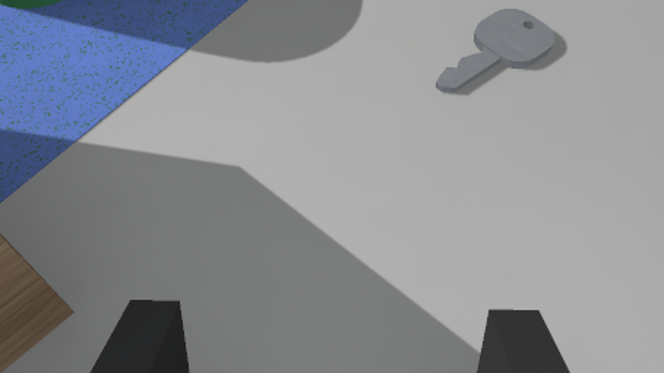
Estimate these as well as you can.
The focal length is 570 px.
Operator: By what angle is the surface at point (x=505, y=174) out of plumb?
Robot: ~90°
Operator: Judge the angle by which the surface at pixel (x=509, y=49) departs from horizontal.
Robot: ~0°
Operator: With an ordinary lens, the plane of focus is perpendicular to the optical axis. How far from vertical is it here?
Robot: ~54°
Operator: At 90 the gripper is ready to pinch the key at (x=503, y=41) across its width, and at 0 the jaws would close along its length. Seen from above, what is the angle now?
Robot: ~41°
